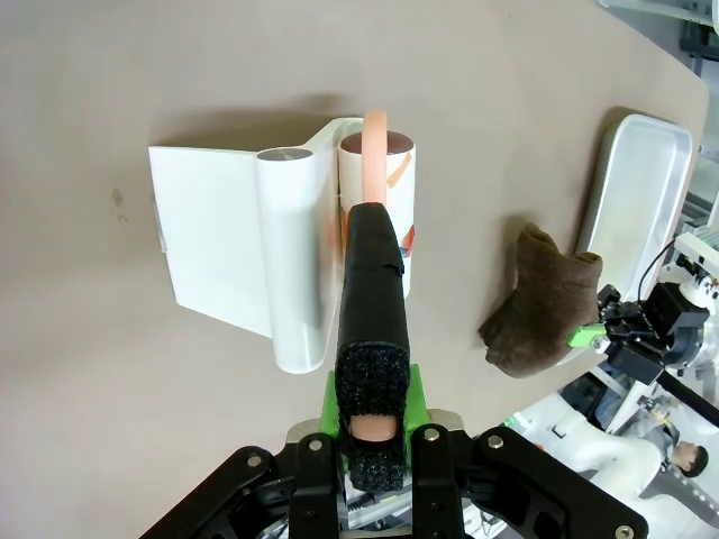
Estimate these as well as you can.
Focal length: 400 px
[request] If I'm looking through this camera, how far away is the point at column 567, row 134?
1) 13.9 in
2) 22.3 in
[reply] 1)
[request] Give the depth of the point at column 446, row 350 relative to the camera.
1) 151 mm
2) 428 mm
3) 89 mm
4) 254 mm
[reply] 2)
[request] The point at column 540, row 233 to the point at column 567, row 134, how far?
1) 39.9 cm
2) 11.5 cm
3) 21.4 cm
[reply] 2)
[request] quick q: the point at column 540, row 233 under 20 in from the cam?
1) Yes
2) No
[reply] 1)
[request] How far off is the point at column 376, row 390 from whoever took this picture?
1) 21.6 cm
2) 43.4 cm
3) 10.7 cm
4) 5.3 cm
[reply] 3)
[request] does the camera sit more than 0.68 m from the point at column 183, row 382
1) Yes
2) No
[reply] 2)
